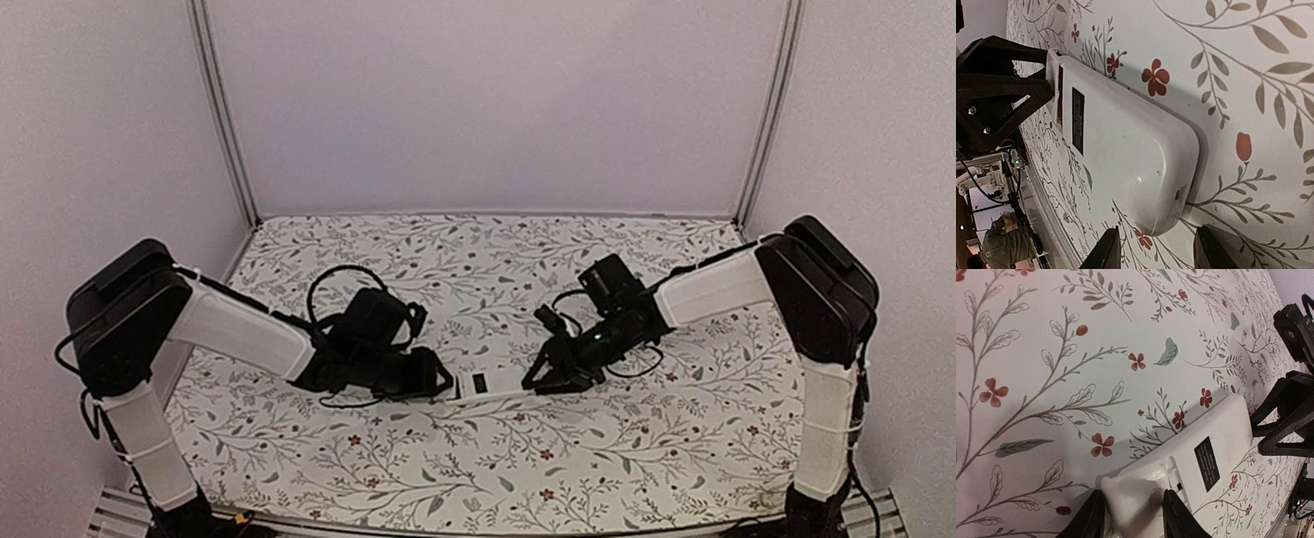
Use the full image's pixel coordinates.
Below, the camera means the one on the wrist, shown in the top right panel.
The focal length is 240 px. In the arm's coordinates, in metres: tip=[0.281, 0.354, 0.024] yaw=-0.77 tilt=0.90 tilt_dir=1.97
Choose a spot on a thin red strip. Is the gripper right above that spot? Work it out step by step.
Thin red strip: at (1060, 92)
Going straight down, the gripper lands at: (1157, 237)
Gap right in the picture ≈ -0.086 m
Gap up in the picture ≈ 0.061 m
Picture right, in the arm's axes = (cos(yaw), sin(yaw)) = (cos(-0.77), sin(-0.77)) = (0.718, -0.696)
Picture up, in the arm's axes = (-sin(yaw), cos(yaw)) = (0.696, 0.718)
Move = gap right · picture right + gap up · picture up = -0.086 · (0.718, -0.696) + 0.061 · (0.696, 0.718) = (-0.019, 0.104) m
New position = tip + move = (0.281, 0.354) + (-0.019, 0.104) = (0.262, 0.458) m
Distance to move = √((-0.019)² + 0.104²) = 0.106 m
Lined up (within 0.02 m)? 0.106 ≥ 0.02, so no
